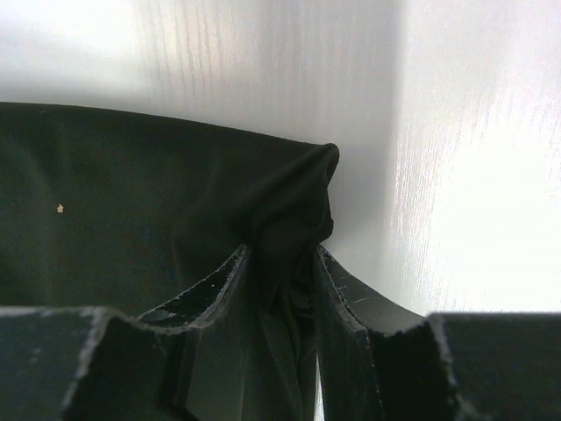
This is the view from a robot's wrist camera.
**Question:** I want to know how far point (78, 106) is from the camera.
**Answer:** 150 mm.

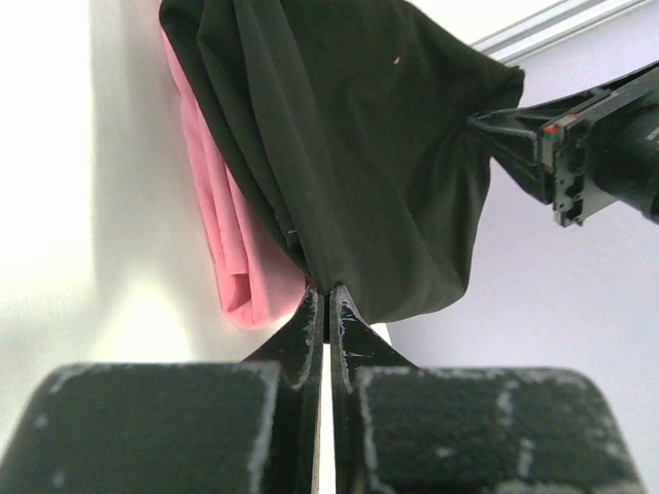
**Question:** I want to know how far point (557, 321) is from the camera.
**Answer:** 432 mm.

